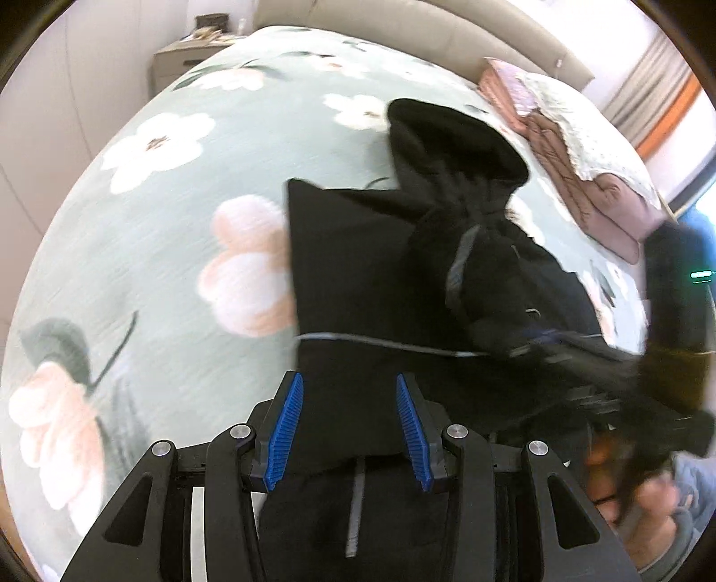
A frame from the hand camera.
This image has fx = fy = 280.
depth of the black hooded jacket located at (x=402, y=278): 241 mm.
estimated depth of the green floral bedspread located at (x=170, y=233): 236 mm.
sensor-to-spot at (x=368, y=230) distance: 256 mm.
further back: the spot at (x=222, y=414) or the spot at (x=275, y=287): The spot at (x=275, y=287).
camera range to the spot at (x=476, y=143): 381 mm.
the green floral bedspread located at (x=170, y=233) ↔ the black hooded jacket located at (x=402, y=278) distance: 241 mm.
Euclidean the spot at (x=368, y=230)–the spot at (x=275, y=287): 103 mm.
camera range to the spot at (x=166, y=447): 62 mm.
